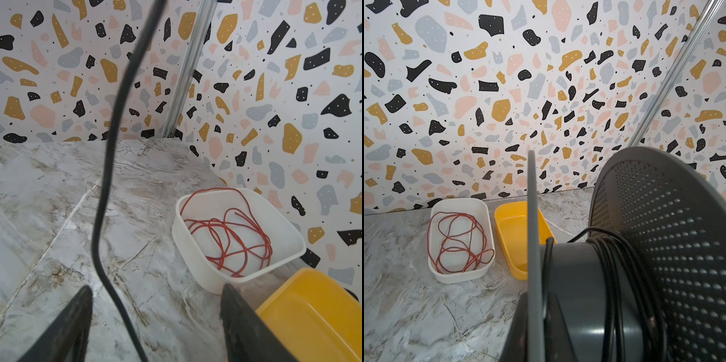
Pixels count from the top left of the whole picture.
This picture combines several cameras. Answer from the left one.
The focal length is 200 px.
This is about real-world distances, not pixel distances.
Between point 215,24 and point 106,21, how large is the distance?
30.0 cm

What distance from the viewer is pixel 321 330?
14.04 inches

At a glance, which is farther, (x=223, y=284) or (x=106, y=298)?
(x=223, y=284)

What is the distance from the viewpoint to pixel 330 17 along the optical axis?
0.407 m

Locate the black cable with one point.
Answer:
[106, 175]

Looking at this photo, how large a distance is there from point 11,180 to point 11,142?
0.197 meters

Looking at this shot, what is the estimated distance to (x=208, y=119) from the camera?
2.103ft

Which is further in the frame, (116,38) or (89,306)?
(116,38)

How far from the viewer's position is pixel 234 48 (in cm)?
54.8

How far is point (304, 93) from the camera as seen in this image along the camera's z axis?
0.455 m

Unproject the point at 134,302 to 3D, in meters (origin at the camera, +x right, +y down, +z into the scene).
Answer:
(-0.065, 0.158, 0.279)

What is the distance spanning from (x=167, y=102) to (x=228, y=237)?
474 mm

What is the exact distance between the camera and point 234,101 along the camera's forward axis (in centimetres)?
57.0

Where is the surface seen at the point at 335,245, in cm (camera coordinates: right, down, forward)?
(30.4, 11.9, 45.1)

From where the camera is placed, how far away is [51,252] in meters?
0.282

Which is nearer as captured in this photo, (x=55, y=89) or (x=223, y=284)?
(x=223, y=284)

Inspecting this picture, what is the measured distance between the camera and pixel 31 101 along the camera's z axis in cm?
45.5

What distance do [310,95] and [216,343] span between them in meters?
0.454
